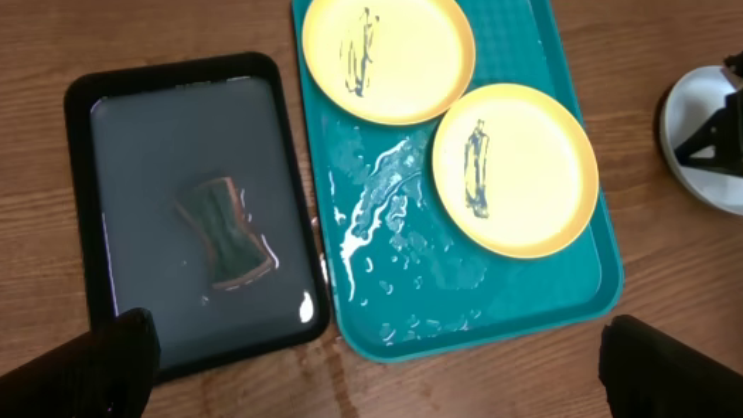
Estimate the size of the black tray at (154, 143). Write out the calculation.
Physical span: about 28.1 cm
Edge pixels: (171, 64), (218, 366)
Span in the image = sqrt((218 - 171)^2 + (366 - 64)^2) = 306 px
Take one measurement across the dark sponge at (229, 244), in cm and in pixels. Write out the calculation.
Physical span: about 10.3 cm
Edge pixels: (197, 184), (249, 282)
Span in the image = sqrt((249 - 197)^2 + (282 - 184)^2) = 111 px
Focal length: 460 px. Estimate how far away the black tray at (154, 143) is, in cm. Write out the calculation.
Depth = focal length * physical span / span in the image = 460 * 28.1 / 306 = 42.2 cm
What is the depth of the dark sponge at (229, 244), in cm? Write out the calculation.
Depth = focal length * physical span / span in the image = 460 * 10.3 / 111 = 42.7 cm
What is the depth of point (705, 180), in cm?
52.1
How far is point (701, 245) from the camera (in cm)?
52.2
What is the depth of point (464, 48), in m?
0.511
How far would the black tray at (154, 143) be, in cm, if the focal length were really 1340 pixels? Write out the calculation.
Depth = focal length * physical span / span in the image = 1340 * 28.1 / 306 = 123.1 cm
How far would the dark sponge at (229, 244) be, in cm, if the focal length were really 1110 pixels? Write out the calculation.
Depth = focal length * physical span / span in the image = 1110 * 10.3 / 111 = 103.0 cm
